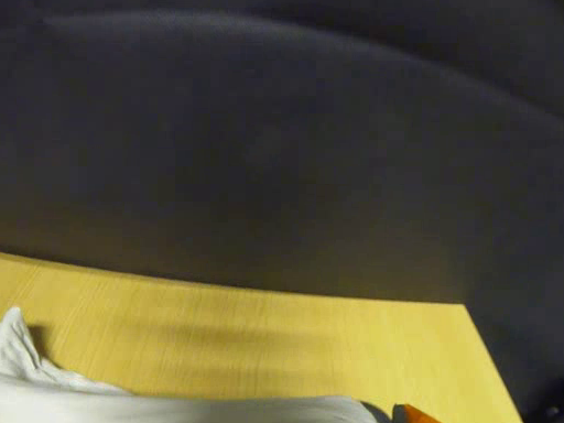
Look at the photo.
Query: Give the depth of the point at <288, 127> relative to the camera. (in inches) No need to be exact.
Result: 10 in
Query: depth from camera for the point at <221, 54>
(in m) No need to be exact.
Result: 0.22 m
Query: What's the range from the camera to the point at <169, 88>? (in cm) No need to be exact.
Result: 24 cm
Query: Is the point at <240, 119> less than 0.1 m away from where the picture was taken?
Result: Nope
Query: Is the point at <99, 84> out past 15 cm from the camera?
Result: Yep
